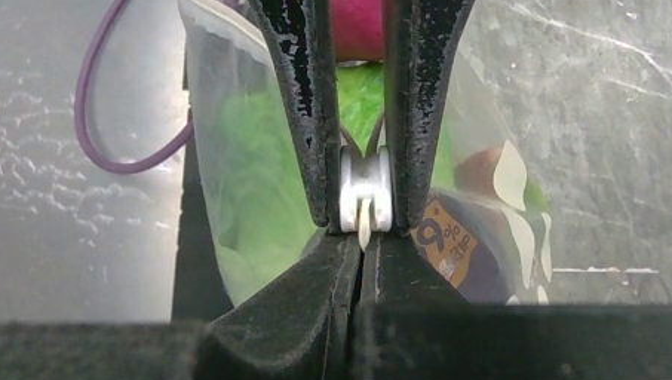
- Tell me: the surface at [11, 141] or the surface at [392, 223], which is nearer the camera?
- the surface at [392, 223]
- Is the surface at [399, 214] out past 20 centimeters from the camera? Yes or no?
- no
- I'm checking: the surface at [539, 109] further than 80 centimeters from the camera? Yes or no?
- no
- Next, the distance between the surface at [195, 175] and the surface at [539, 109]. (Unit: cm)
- 25.4 centimeters
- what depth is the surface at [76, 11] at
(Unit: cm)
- 49.9 centimeters
